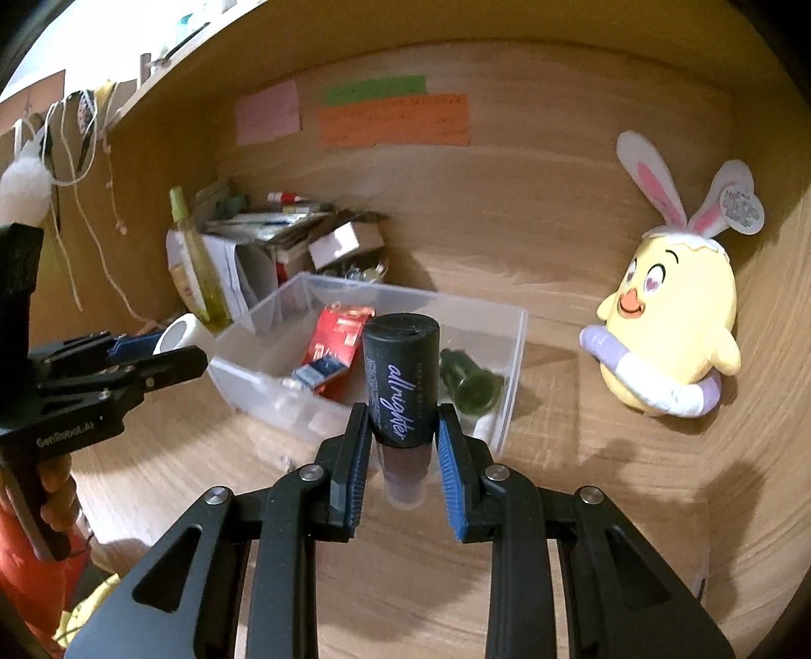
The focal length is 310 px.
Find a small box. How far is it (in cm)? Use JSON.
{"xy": [353, 239], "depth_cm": 35.9}
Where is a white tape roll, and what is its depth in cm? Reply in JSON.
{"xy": [187, 330], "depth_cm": 15.4}
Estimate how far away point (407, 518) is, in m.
0.201
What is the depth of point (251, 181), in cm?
45.1
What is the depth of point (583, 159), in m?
0.255
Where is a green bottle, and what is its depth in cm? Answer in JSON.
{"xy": [209, 300], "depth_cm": 39.1}
